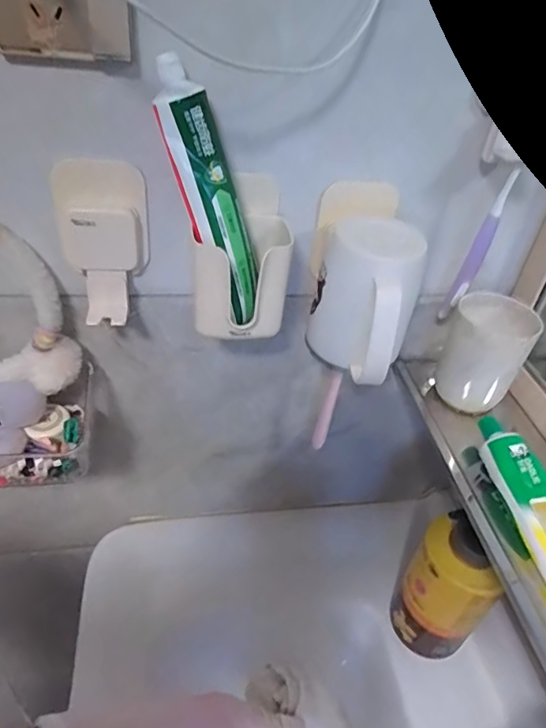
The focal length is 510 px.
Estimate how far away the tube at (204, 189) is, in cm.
38.0
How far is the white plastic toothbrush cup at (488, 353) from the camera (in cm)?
49.7
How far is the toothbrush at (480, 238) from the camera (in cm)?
44.9
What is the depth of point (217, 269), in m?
0.38
